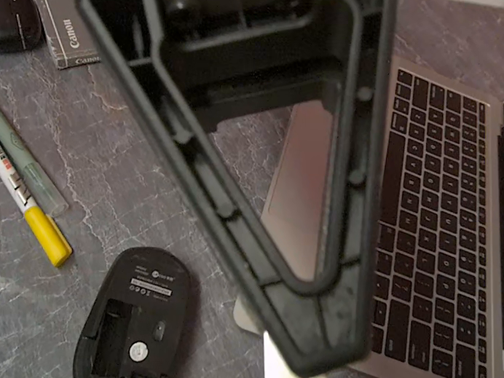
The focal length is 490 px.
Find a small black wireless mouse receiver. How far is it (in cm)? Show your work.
Location: (129, 344)
Edge pixels: (87, 320), (179, 342)
Size in pixels = sqrt((179 - 87)^2 + (342 - 320)^2) = 95 px
True size: about 5.5 cm
Distance = focal length * true size / size in pixels = 490 * 5.5 / 95 = 28.4 cm
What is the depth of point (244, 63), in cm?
10.6
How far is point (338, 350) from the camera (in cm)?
8.9
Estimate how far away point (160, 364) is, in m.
0.288
